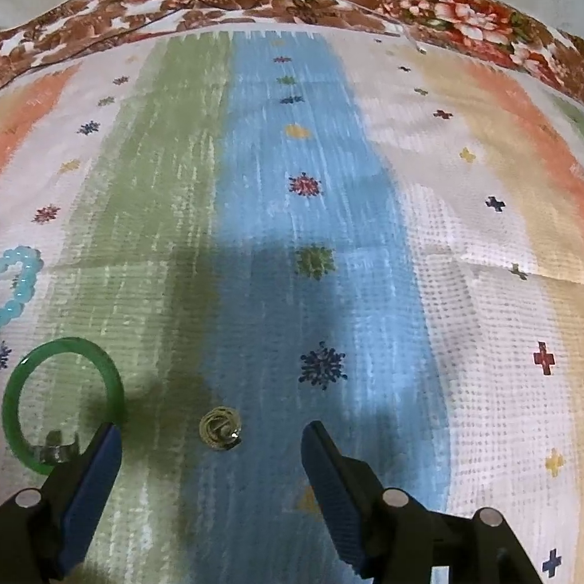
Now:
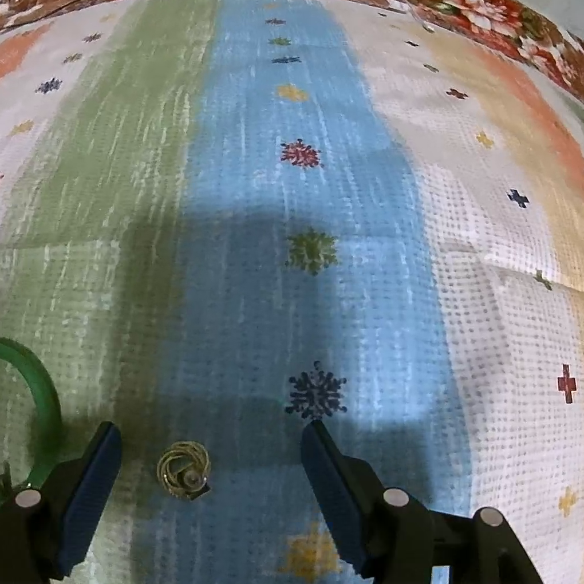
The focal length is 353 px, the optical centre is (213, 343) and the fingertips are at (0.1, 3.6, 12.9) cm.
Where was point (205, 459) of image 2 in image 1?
[237, 420]
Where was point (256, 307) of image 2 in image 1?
[274, 305]
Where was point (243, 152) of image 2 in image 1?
[259, 186]
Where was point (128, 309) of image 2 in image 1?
[176, 311]
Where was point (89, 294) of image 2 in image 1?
[144, 301]
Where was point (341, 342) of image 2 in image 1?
[341, 327]
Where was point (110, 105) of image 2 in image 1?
[147, 146]
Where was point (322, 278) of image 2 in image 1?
[324, 282]
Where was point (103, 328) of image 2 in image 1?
[157, 326]
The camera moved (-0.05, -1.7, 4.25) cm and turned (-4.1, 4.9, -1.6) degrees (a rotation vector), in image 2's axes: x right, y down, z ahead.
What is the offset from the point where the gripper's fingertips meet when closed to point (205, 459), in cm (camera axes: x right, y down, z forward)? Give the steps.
In image 1: (237, 420)
Lens distortion: small
With the camera's turn undone = (237, 420) rotated by (4.1, -4.9, 1.6) degrees = (205, 394)
Disparity in y = 394 - 459 = -65 px
Pixels from centre = 394 - 343 = 51 px
Depth = (focal length · move down - pixels from centre · move ahead) / disparity = (353 · (-1.7) - 51 · 4.25) / (-65) = (-600.1 - 216.75) / (-65) = -816.85 / (-65) = 12.6 cm
Right of the camera ≈ -0.3 cm
Down from the camera ≈ 4.3 cm
Offset = (right, down, depth) - fingertips = (-0.3, 4.3, 12.6) - (0.1, 3.6, 12.9) = (-0.4, 0.7, -0.3) cm
Between the fingers? yes
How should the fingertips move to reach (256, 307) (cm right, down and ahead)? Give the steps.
In image 1: (274, 305)
Lens distortion: small
With the camera's turn undone = (274, 305) rotated by (4.1, -4.9, 1.6) degrees = (245, 281)
Disparity in y = 281 - 307 = -26 px
Pixels from centre = 281 - 343 = -62 px
Depth = (focal length · move down - pixels from centre · move ahead) / disparity = (353 · (-1.7) - (-62) · 4.25) / (-26) = (-600.1 - (-263.5)) / (-26) = -336.6 / (-26) = 12.9 cm
Right of the camera = (x - centre x) · depth / focal length = (256 - 213) · 12.9 / 353 = 1.6 cm
Down from the camera = (y - centre y) · depth / focal length = (307 - 343) · 12.9 / 353 = -1.3 cm
Offset = (right, down, depth) - fingertips = (1.6, -1.3, 12.9) - (0.1, 3.6, 12.9) = (1.5, -4.9, 0.0) cm
Between the fingers? no
